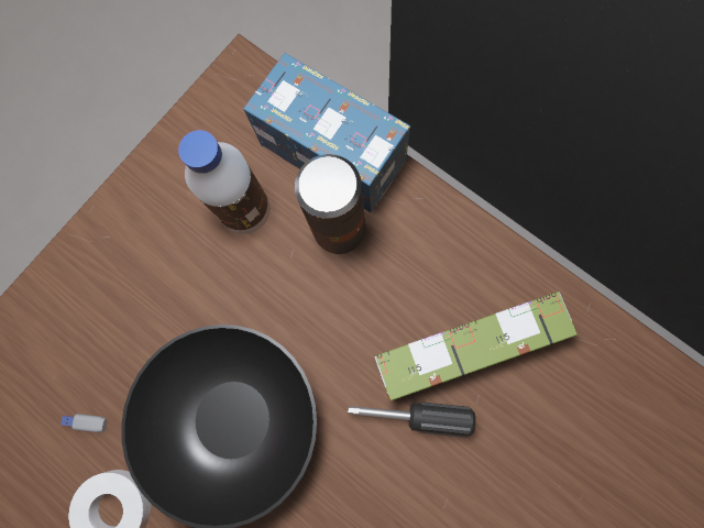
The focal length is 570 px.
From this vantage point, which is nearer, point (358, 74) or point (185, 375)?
point (185, 375)

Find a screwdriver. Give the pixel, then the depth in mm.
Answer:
[428,418], 506 mm

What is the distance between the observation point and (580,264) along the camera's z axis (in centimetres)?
130.4

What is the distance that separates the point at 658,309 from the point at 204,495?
3.535 ft

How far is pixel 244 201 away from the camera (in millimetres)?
500

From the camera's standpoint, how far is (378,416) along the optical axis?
1.699 ft

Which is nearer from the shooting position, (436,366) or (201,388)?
(436,366)

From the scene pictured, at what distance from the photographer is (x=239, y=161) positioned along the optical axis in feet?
1.540

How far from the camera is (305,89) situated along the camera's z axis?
515 millimetres

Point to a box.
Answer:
[327, 123]

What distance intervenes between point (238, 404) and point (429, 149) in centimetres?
93.9

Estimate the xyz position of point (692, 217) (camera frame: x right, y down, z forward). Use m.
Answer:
(0.525, -0.072, 0.874)

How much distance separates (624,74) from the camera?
2.370 feet

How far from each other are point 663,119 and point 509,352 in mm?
447

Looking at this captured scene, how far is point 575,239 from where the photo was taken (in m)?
1.210

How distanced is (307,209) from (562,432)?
0.314m

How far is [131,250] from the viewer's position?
57.9 cm

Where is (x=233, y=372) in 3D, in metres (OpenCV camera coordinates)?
(-0.113, 0.104, 0.543)
